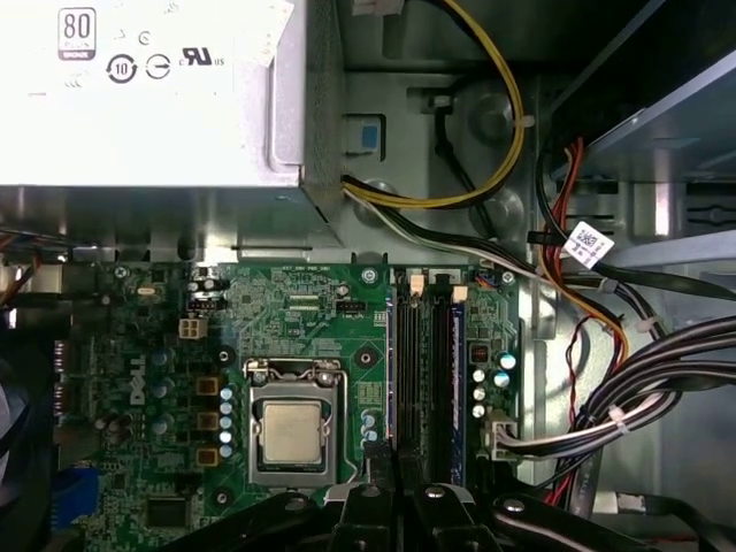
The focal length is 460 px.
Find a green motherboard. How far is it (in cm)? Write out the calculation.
Location: (238, 384)
Opposite edges: (78, 407), (514, 407)
Size in the image = 514 − 78 = 436 px
Actual size ≈ 22.9 cm
Distance from the camera = focal length × actual size / size in the image = 460 × 22.9 / 436 = 24.2 cm
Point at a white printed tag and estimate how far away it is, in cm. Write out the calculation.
Location: (587, 244)
Opposite edges: (571, 232), (603, 257)
Size in the image = √((603 − 571)² + (257 − 232)²) = 41 px
Actual size ≈ 1.4 cm
Distance from the camera = focal length × actual size / size in the image = 460 × 1.4 / 41 = 15.7 cm
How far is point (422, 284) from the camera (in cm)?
22.5
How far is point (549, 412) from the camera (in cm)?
24.3
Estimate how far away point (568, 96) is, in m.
0.224
